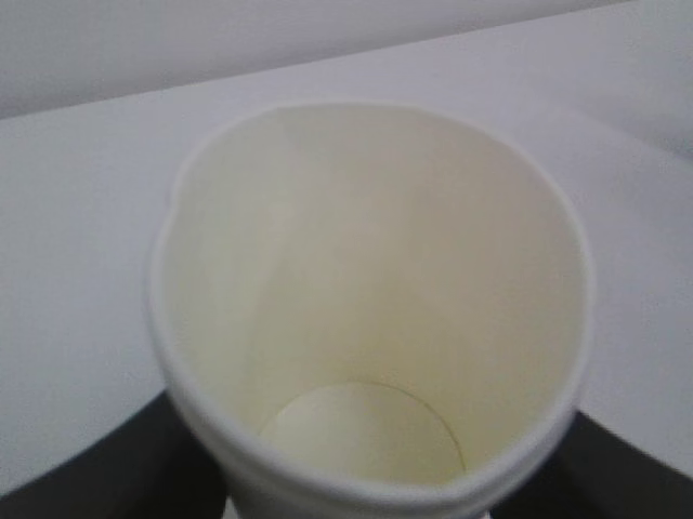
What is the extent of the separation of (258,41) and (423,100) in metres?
0.14

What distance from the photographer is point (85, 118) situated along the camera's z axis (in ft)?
1.09

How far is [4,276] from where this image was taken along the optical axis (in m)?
0.21

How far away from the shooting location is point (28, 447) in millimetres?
155

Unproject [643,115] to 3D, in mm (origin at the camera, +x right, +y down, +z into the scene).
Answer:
(202, -86, 366)

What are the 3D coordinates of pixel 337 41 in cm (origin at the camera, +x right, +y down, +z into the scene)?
(-0.8, -17.1, 45.6)

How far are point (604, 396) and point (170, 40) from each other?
1.144 feet

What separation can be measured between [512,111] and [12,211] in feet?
0.98

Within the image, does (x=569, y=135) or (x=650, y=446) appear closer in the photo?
(x=650, y=446)

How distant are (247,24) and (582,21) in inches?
14.06

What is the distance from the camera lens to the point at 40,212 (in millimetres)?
249

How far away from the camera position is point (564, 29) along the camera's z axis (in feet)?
1.74

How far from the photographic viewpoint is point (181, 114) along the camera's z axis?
344mm

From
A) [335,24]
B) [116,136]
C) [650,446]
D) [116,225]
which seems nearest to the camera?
[650,446]

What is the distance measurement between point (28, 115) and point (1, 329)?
19.4cm

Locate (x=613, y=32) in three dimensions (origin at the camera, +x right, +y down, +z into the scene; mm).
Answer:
(261, -205, 526)

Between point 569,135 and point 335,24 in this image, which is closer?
point 569,135

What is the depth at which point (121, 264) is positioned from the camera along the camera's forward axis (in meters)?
0.22

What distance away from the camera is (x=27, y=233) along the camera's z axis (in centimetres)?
23.7

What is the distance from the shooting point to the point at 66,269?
0.716 ft

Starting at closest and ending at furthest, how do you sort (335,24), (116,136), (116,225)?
(116,225)
(116,136)
(335,24)

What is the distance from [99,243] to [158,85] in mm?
200

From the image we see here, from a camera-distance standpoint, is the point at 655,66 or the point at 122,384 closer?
the point at 122,384
